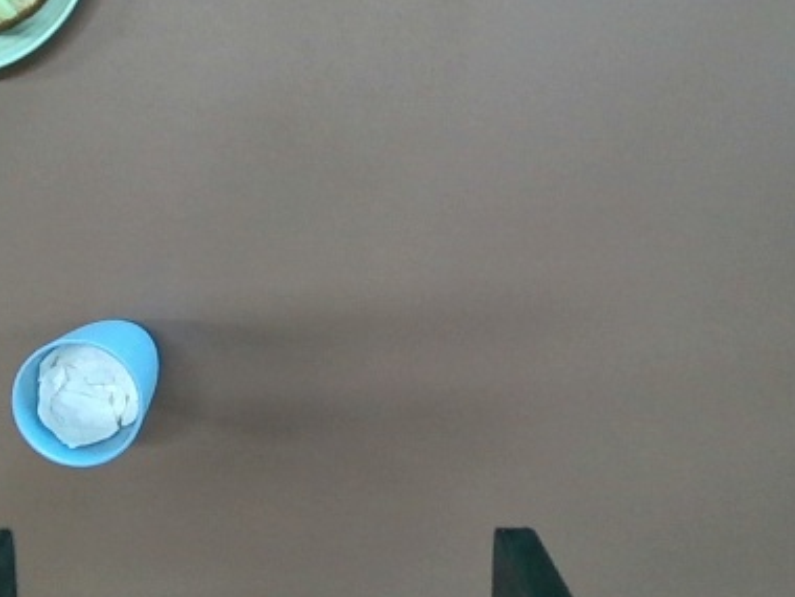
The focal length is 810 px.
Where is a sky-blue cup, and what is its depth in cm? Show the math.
Location: (122, 340)
Edges: (13, 393), (151, 393)
Apparent span = 151 - 13 = 138 px
Real span ≈ 8.4 cm
Distance = focal length × real span / apparent span = 810 × 8.4 / 138 = 49.3 cm
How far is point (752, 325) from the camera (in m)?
0.574
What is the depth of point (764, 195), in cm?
56.1
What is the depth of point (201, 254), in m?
0.575
